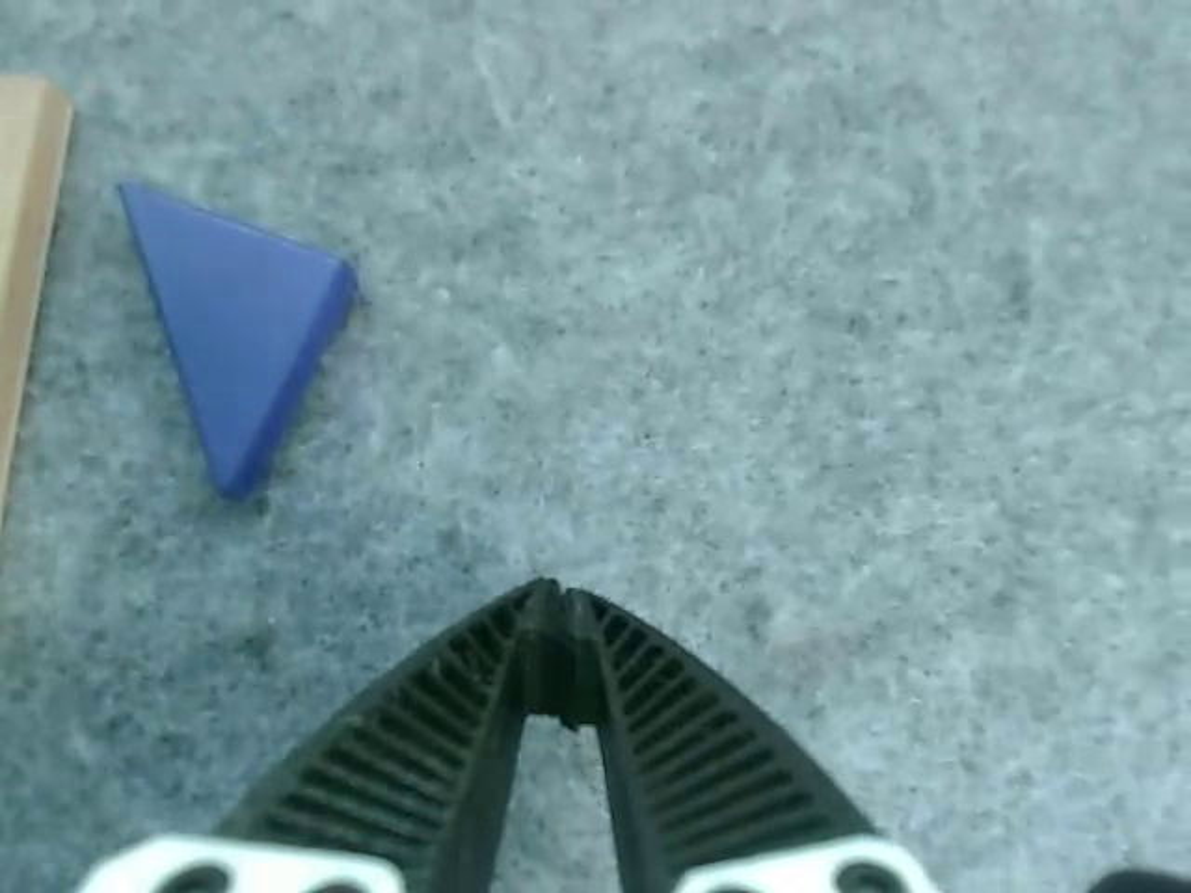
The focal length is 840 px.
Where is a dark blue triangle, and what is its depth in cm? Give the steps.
Location: (233, 326)
Edge pixels: (169, 345), (357, 283)
Apparent size = √((357 - 169)² + (345 - 283)²) = 198 px
Real size ≈ 3.4 cm
Depth = focal length · real size / apparent size = 840 · 3.4 / 198 = 14.4 cm
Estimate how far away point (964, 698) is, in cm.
13.9
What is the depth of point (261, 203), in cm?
16.4
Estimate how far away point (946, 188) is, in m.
0.160
